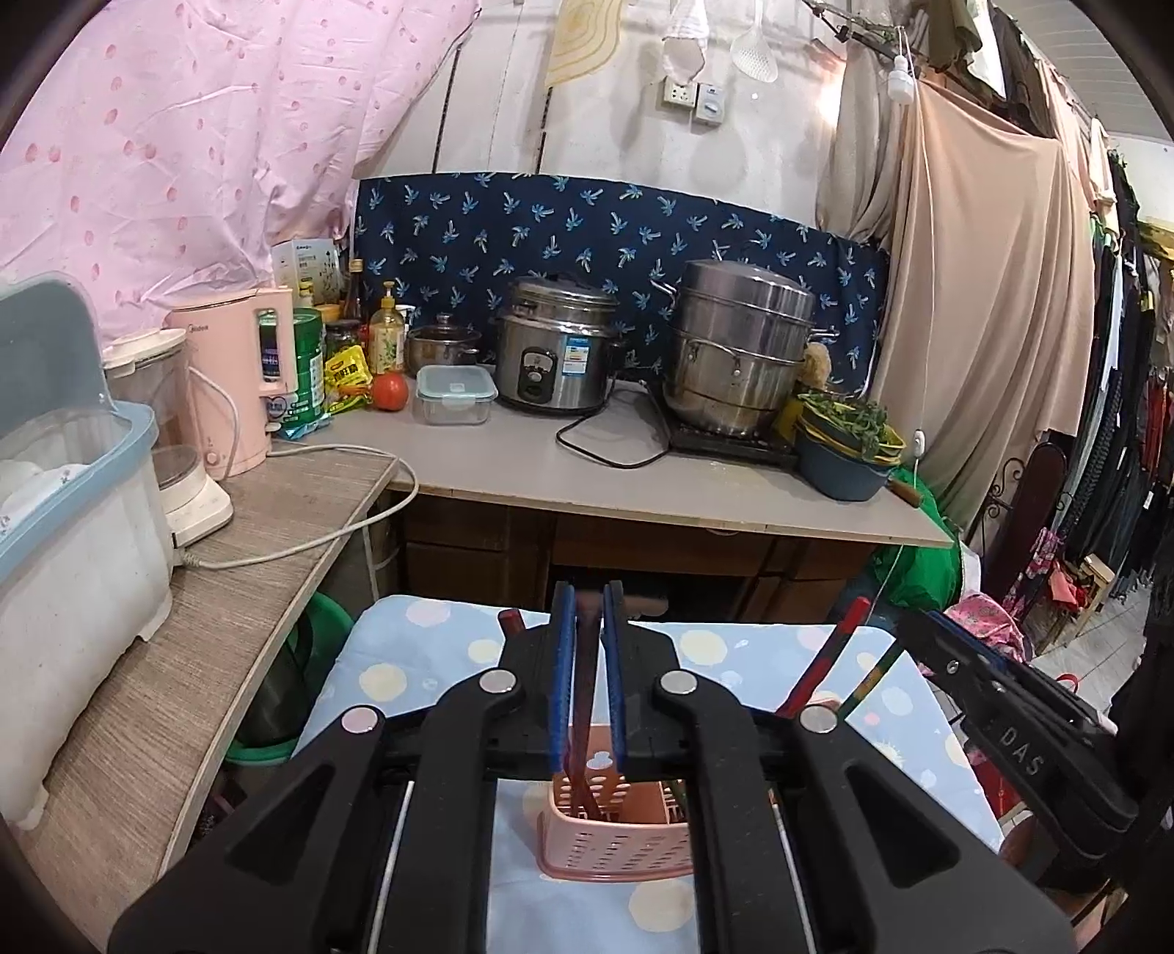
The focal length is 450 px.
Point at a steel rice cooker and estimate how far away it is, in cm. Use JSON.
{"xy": [558, 353], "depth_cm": 83.5}
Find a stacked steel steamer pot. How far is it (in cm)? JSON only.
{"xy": [742, 346], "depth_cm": 75.7}
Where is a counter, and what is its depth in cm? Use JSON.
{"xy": [558, 470], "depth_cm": 71.2}
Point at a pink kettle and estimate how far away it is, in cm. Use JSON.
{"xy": [235, 382], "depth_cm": 45.2}
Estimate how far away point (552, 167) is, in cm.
98.7
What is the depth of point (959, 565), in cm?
88.3
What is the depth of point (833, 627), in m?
0.503
